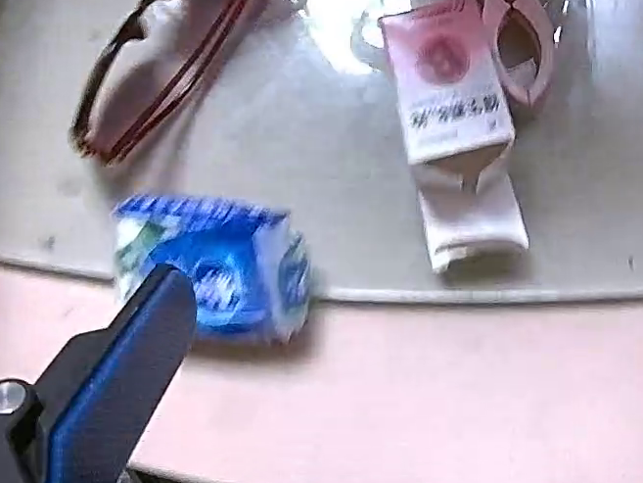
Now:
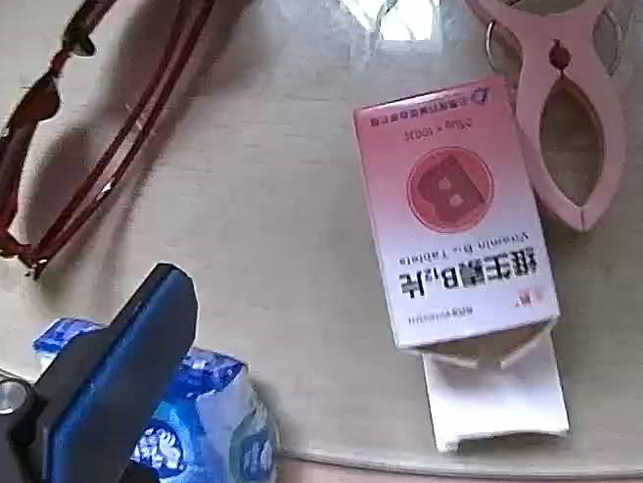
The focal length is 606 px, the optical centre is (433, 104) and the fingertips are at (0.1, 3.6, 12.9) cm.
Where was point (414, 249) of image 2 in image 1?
[420, 97]
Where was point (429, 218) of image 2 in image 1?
[430, 77]
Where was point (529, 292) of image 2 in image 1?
[495, 121]
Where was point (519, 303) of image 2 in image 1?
[488, 129]
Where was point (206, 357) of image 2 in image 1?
[259, 208]
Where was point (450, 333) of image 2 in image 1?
[443, 151]
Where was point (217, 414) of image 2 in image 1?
[268, 246]
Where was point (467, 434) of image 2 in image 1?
[453, 246]
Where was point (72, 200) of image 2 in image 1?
[142, 114]
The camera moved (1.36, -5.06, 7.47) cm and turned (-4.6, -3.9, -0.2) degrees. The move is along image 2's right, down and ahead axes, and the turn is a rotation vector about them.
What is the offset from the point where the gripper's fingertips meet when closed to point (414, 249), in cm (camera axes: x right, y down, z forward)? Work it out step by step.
Match in image 1: (420, 97)
Lens distortion: small
Corrected for the turn = (420, 97) rotated by (4.6, 3.9, 0.2) degrees = (461, 48)
Shift in y = 48 − 249 = -201 px
Pixels from centre = 48 − 104 = -56 px
Depth = (focal length × move down − pixels from centre × move ahead) ÷ shift = (606 × (-5.06) − (-56) × 7.47) ÷ (-201) = (-3066.36 − (-418.32)) ÷ (-201) = -2648.04 ÷ (-201) = 13.2 cm
Right of the camera = (x − centre x) × depth ÷ focal length = (414 − 433) × 13.2 ÷ 606 = -0.4 cm
Down from the camera = (y − centre y) × depth ÷ focal length = (249 − 104) × 13.2 ÷ 606 = 3.2 cm
Offset = (right, down, depth) − fingertips = (-0.4, 3.2, 13.2) − (0.1, 3.6, 12.9) = (-0.5, -0.4, 0.3) cm
Between the fingers? yes
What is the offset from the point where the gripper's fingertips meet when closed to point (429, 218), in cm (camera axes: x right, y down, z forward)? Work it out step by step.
Match in image 1: (430, 77)
Lens distortion: small
Corrected for the turn = (430, 77) rotated by (4.6, 3.9, 0.2) degrees = (472, 28)
Shift in y = 28 − 218 = -190 px
Pixels from centre = 28 − 104 = -76 px
Depth = (focal length × move down − pixels from centre × move ahead) ÷ shift = (606 × (-5.06) − (-76) × 7.47) ÷ (-190) = (-3066.36 − (-567.72)) ÷ (-190) = -2498.64 ÷ (-190) = 13.2 cm
Right of the camera = (x − centre x) × depth ÷ focal length = (429 − 433) × 13.2 ÷ 606 = -0.1 cm
Down from the camera = (y − centre y) × depth ÷ focal length = (218 − 104) × 13.2 ÷ 606 = 2.5 cm
Offset = (right, down, depth) − fingertips = (-0.1, 2.5, 13.2) − (0.1, 3.6, 12.9) = (-0.2, -1.1, 0.3) cm
Between the fingers? maybe
